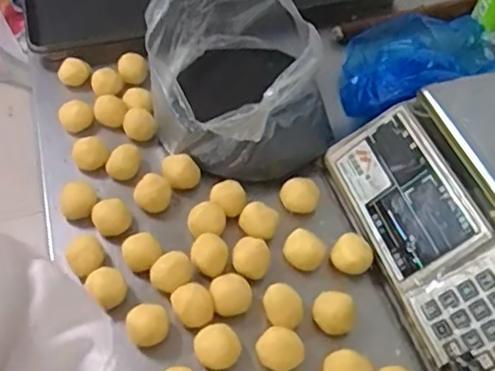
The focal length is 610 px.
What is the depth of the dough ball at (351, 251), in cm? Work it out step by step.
Edge pixels: (330, 254), (373, 254)
Actual size: about 4.8 cm
Size in the image = 373 - 330 = 43 px
Distance = focal length * actual size / size in the image = 610 * 4.8 / 43 = 68.1 cm
